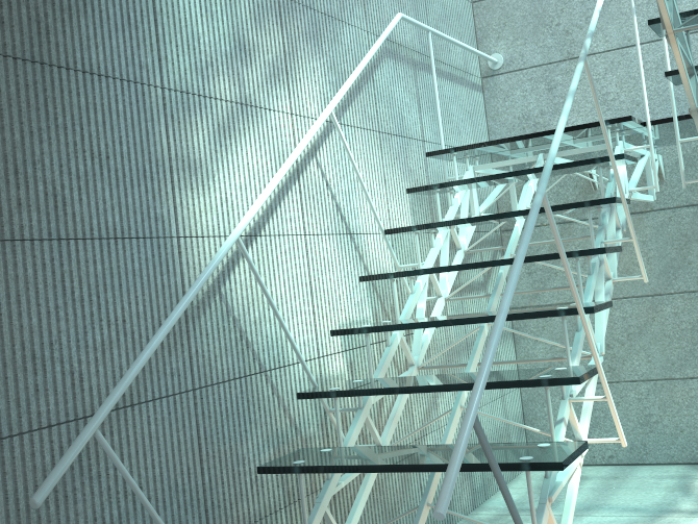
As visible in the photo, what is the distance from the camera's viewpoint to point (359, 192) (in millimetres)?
3414

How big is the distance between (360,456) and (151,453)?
537mm

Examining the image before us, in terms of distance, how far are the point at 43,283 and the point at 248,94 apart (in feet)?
3.38

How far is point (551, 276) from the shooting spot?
465 cm

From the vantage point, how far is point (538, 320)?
469cm

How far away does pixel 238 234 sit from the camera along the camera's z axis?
2522mm

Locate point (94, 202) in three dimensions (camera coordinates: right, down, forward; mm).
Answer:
(-603, -141, 2197)

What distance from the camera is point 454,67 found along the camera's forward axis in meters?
4.45

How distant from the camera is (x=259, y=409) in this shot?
8.89 ft

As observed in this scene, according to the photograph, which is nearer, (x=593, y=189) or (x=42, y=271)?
(x=42, y=271)

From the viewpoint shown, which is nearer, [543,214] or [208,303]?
[208,303]

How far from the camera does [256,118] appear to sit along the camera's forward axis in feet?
9.40

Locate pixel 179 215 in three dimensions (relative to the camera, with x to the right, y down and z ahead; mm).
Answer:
(-452, -126, 2474)

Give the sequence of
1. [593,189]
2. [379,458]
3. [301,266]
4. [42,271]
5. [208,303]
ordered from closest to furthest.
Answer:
[42,271]
[379,458]
[208,303]
[301,266]
[593,189]

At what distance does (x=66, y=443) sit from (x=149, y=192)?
670 mm

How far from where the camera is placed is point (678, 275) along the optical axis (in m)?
4.35

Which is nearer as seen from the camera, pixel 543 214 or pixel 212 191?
pixel 212 191

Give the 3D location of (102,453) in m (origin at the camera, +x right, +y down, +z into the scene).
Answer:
(-0.56, 0.44, 2.14)

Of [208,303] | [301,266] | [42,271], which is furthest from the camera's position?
[301,266]

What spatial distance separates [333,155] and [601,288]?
1.03m

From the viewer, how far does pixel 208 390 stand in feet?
8.21

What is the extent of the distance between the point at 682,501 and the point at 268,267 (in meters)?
2.09

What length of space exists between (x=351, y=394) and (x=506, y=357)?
217 centimetres
